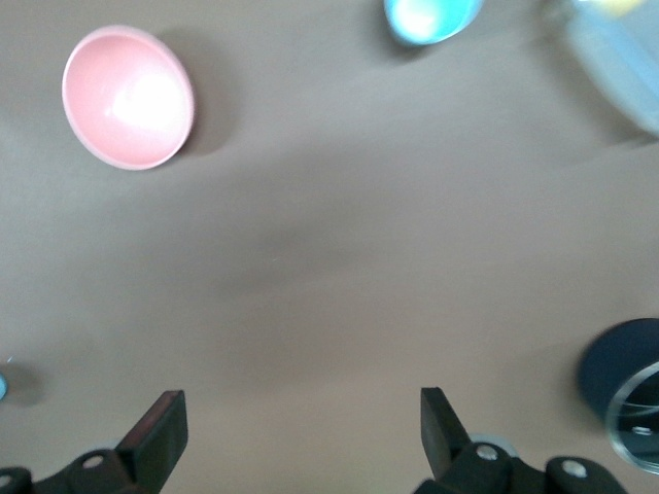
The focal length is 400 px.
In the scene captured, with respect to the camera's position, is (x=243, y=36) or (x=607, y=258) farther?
(x=607, y=258)

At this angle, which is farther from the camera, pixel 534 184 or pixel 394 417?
pixel 394 417

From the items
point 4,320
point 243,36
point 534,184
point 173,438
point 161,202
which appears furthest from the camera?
point 4,320

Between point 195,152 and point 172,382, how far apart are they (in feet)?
1.10

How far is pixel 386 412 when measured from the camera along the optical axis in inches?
22.60

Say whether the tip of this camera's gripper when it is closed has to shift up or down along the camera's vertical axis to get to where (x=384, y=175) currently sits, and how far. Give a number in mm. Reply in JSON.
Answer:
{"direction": "up", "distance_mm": 146}

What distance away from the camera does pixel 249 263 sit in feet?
1.69

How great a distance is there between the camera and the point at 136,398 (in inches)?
23.31

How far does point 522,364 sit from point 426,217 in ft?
0.82

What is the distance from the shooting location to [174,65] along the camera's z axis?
406mm

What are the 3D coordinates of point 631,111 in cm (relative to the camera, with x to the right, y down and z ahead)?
(30.1, -13.8, 39.6)

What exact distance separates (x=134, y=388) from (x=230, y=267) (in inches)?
10.02

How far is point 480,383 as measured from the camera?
21.67 inches

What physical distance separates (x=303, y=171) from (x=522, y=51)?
270 millimetres

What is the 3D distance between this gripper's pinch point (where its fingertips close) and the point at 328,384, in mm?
422

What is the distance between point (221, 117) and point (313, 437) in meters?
0.47

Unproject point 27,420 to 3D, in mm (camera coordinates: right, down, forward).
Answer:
(-476, 269, 617)

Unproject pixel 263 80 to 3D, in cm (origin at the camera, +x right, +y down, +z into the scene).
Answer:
(-7.7, -18.8, 44.4)

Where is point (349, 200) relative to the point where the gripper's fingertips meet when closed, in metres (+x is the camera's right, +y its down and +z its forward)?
(0.032, -0.118, 0.316)

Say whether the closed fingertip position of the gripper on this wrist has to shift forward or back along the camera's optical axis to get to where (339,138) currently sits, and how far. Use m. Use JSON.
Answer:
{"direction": "forward", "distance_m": 0.295}

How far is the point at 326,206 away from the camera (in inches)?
19.06

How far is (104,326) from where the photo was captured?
55.6 centimetres

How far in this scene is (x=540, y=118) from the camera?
0.44 meters

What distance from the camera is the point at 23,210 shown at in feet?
1.67

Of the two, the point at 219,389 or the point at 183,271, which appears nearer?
the point at 183,271

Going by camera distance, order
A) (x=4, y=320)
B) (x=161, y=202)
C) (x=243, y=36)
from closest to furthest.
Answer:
1. (x=243, y=36)
2. (x=161, y=202)
3. (x=4, y=320)

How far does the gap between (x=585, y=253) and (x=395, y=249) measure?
0.23 m
